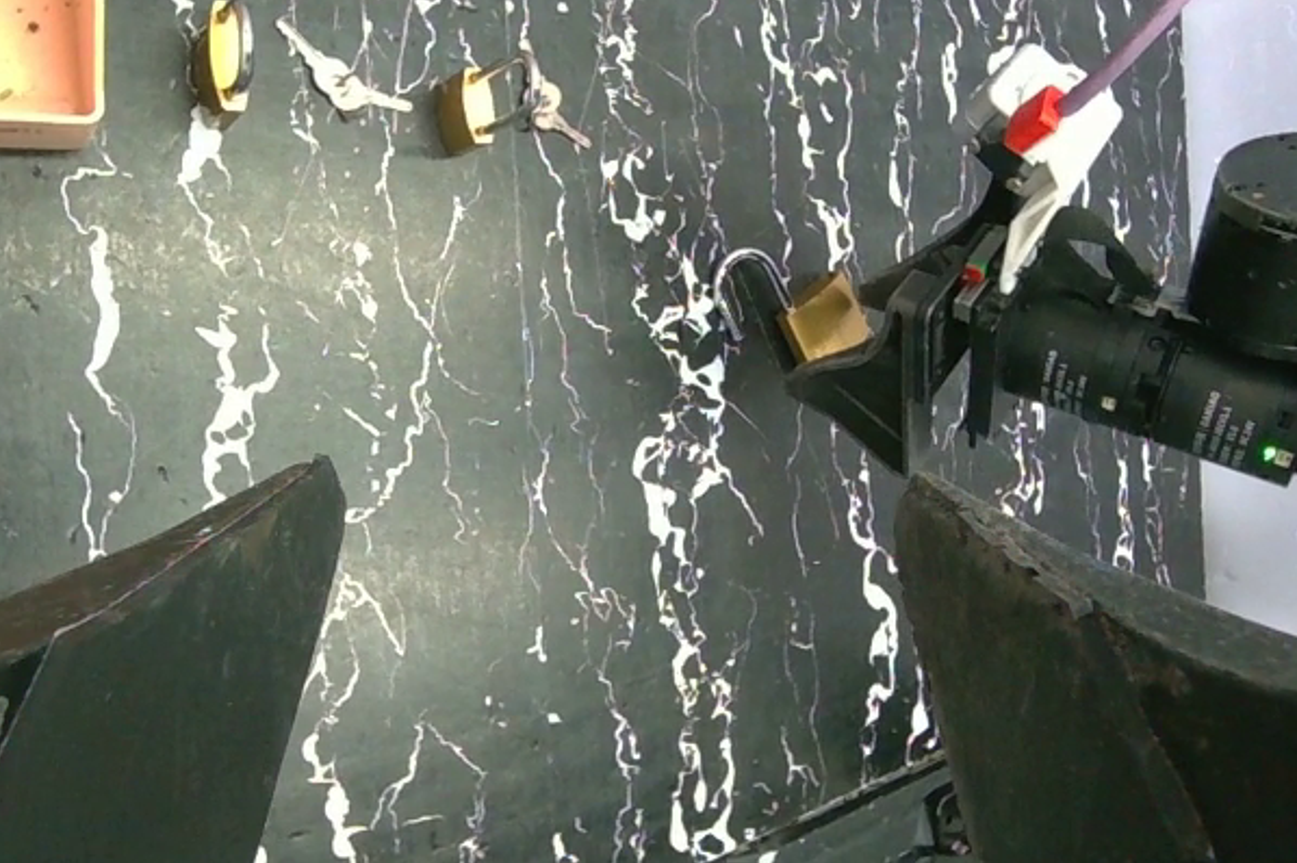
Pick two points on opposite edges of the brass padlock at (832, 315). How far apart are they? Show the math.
True size ≈ 4.2 cm
Edge pixels: (788, 338), (858, 303)
Apparent size = √((858 − 788)² + (338 − 303)²) = 78 px
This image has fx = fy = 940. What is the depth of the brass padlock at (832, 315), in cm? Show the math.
Distance from the camera = focal length × true size / apparent size = 940 × 4.2 / 78 = 50.6 cm
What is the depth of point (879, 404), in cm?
40.1
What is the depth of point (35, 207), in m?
0.31
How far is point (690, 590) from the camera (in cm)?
45.8
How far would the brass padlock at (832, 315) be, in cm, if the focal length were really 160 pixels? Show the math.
Distance from the camera = focal length × true size / apparent size = 160 × 4.2 / 78 = 8.6 cm
